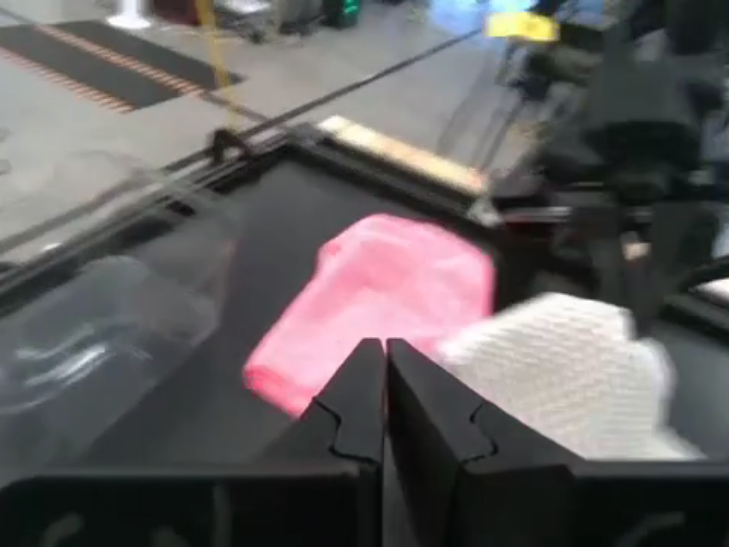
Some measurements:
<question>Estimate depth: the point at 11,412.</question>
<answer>The depth is 32.8 cm.</answer>
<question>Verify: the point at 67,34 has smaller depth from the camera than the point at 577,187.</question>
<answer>No.</answer>
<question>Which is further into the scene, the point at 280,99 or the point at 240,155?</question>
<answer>The point at 280,99 is more distant.</answer>
